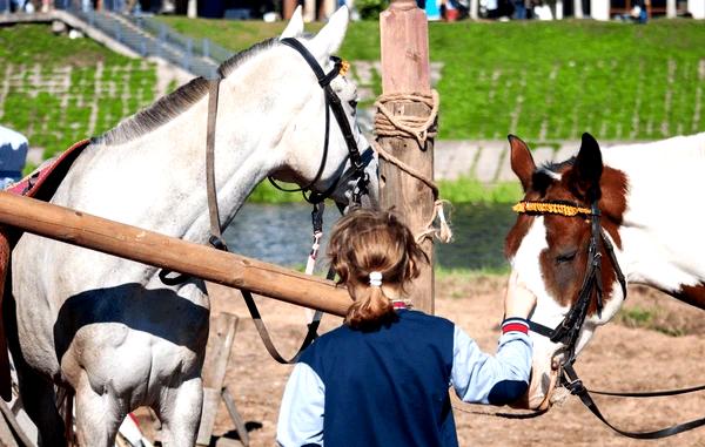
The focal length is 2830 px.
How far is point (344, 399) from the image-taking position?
8937 mm

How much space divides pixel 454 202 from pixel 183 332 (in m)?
53.0

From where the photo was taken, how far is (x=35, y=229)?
1110 centimetres

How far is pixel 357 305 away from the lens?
29.3 feet

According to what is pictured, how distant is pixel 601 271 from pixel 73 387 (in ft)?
7.57

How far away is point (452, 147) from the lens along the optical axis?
71.7m

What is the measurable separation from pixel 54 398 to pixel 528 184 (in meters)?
3.21

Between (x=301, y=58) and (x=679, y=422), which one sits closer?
(x=301, y=58)

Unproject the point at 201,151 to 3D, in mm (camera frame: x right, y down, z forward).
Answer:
(-642, -305, 12023)

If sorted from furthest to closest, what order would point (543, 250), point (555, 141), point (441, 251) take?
point (555, 141) → point (441, 251) → point (543, 250)

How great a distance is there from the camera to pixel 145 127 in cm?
1226

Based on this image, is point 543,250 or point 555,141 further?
point 555,141

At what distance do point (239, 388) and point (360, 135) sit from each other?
1068 centimetres

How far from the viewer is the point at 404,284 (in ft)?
29.7

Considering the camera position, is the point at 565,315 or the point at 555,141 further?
the point at 555,141

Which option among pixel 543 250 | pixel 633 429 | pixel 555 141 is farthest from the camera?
pixel 555 141

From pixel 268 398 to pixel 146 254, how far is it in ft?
37.3

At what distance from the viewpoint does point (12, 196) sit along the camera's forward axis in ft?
36.5

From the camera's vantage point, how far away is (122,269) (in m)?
11.8

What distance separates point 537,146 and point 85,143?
59996 mm

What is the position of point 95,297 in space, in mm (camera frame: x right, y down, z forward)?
(-1066, 307, 11750)

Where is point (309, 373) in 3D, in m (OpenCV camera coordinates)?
(-0.14, 0.48, 9.07)

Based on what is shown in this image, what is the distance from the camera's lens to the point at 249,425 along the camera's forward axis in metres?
20.5
